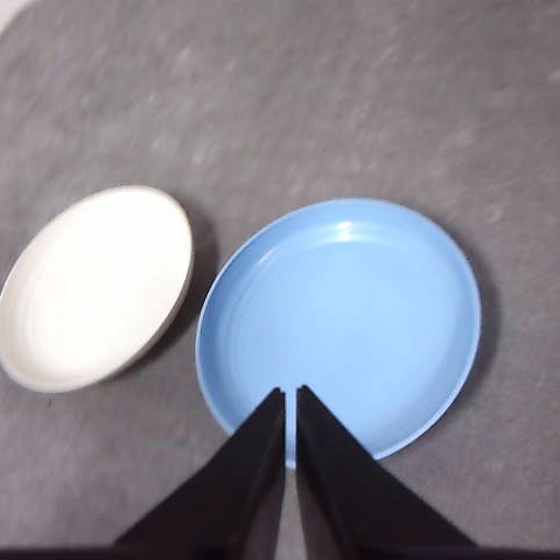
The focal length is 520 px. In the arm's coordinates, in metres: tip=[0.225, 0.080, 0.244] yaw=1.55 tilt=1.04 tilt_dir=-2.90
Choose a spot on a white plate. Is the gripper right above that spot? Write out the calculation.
White plate: at (96, 286)
Spot straight below the gripper: (449, 547)
Error right in the image: about -0.275 m
Error up in the image: about 0.225 m
Image right, in the arm's axes = (cos(yaw), sin(yaw)) = (cos(1.55), sin(1.55)) = (0.021, 1.000)
Image up, in the arm's axes = (-sin(yaw), cos(yaw)) = (-1.000, 0.021)
Move = error right * image right + error up * image up = -0.275 * (0.021, 1.000) + 0.225 * (-1.000, 0.021) = (-0.231, -0.270) m
Target = tip + move = (0.225, 0.080) + (-0.231, -0.270) = (-0.006, -0.190) m
Distance to move = sqrt((-0.231)^2 + (-0.270)^2) = 0.355 m
Lined up (within 0.02 m)? 0.355 >= 0.02, so no
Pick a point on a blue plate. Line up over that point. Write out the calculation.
Blue plate: at (347, 300)
Spot straight below the gripper: (449, 547)
Error right in the image: about -0.043 m
Error up in the image: about 0.162 m
Image right, in the arm's axes = (cos(yaw), sin(yaw)) = (cos(1.55), sin(1.55)) = (0.021, 1.000)
Image up, in the arm's axes = (-sin(yaw), cos(yaw)) = (-1.000, 0.021)
Move = error right * image right + error up * image up = -0.043 * (0.021, 1.000) + 0.162 * (-1.000, 0.021) = (-0.163, -0.040) m
Target = tip + move = (0.225, 0.080) + (-0.163, -0.040) = (0.062, 0.040) m
Distance to move = sqrt((-0.163)^2 + (-0.040)^2) = 0.168 m
Lined up to begin with (within 0.02 m)? 0.168 >= 0.02, so no
